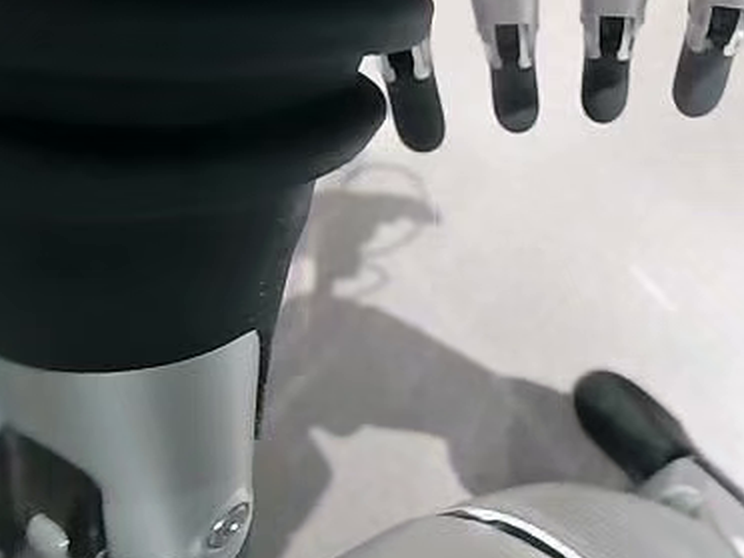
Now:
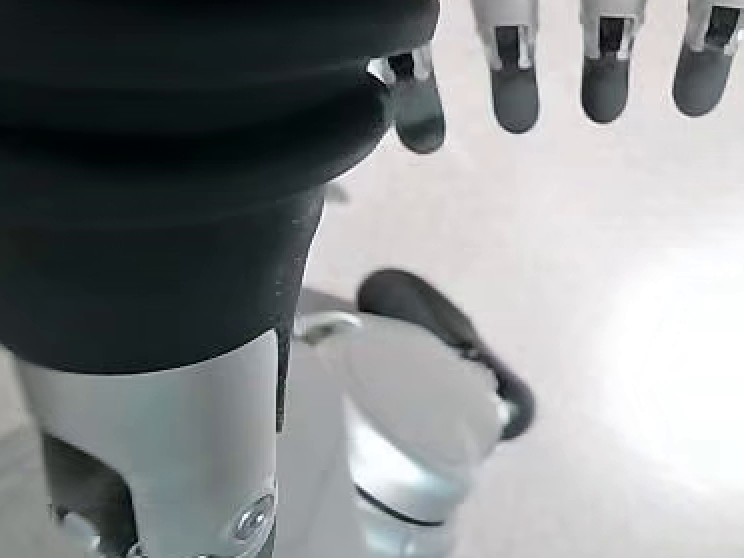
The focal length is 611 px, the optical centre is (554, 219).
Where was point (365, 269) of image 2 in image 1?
[581, 363]
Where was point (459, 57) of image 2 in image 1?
[670, 164]
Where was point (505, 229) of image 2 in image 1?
[714, 332]
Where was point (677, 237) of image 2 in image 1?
out of view
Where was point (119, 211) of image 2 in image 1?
on the gripper
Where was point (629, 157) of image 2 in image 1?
out of view
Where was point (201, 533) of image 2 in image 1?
on the gripper
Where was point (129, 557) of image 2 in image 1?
on the gripper
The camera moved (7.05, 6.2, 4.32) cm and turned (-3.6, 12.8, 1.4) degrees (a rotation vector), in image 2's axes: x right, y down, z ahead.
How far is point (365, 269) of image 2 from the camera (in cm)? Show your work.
Match in image 1: (581, 363)
Lens distortion: small
Without the rotation = (581, 363) rotated by (3.6, -12.8, -1.4) degrees = (447, 326)
Shift in x = 447 - 365 = 82 px
Pixels from centre = 447 - 554 = -107 px
Depth = (focal length * move right - pixels from centre * move ahead) / shift = (611 * 7.05 - (-107) * 4.32) / 82 = (4307.55 - (-462.24)) / 82 = 4769.79 / 82 = 58.2 cm
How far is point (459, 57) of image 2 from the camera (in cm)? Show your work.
Match in image 1: (670, 164)
Lens distortion: small
Without the rotation = (670, 164) rotated by (3.6, -12.8, -1.4) degrees = (531, 125)
Shift in x = 531 - 459 = 72 px
Pixels from centre = 531 - 554 = -23 px
Depth = (focal length * move right - pixels from centre * move ahead) / shift = (611 * 7.05 - (-23) * 4.32) / 72 = (4307.55 - (-99.36)) / 72 = 4406.91 / 72 = 61.2 cm
